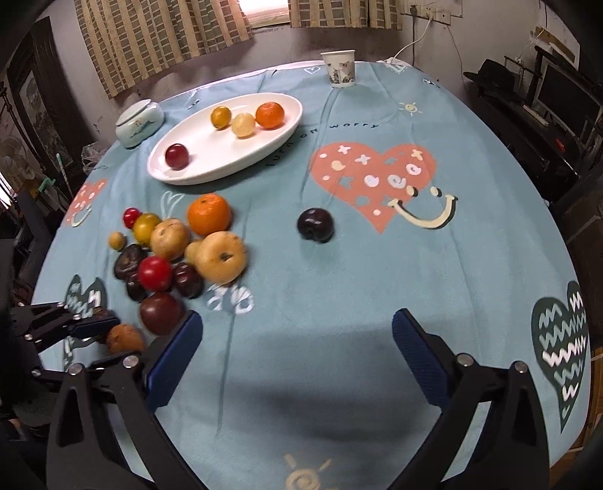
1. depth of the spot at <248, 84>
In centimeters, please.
47.2
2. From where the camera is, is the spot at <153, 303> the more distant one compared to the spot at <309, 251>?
no
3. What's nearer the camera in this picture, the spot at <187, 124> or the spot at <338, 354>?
spot at <338, 354>
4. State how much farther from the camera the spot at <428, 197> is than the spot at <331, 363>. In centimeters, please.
6.3
